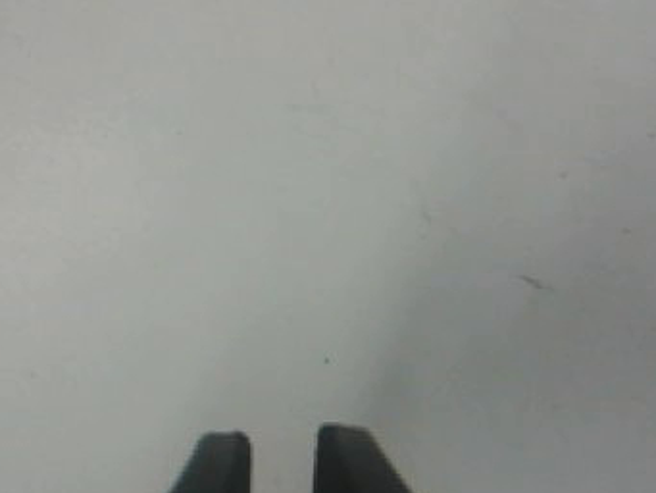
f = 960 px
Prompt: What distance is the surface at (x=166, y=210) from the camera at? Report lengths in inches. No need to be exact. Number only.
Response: 9

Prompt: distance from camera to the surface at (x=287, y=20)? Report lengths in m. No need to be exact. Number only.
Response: 0.23

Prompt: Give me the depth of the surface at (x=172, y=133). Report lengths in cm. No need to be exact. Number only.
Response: 23

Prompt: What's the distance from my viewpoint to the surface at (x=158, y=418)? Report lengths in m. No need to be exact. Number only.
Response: 0.23

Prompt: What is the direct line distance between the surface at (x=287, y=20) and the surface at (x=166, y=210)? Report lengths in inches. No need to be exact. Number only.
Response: 2

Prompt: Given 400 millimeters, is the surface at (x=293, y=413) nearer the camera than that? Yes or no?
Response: yes

